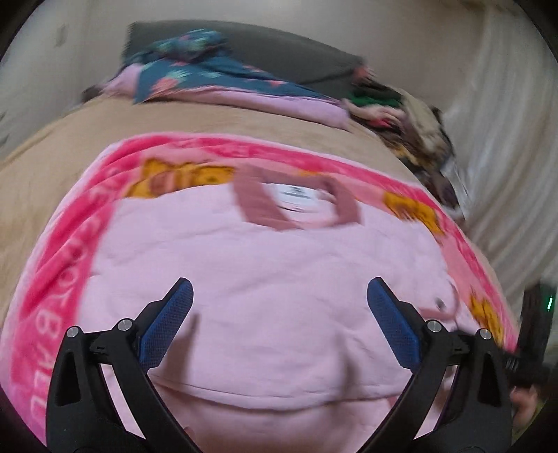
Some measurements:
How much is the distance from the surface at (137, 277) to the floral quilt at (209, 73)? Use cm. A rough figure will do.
116 cm

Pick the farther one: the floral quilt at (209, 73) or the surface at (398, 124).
The surface at (398, 124)

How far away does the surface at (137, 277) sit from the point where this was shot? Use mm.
175 mm

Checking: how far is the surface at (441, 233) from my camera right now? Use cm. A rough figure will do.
49 cm

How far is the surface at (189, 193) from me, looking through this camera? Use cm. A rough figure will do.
31 cm

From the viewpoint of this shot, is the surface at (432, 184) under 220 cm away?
Yes

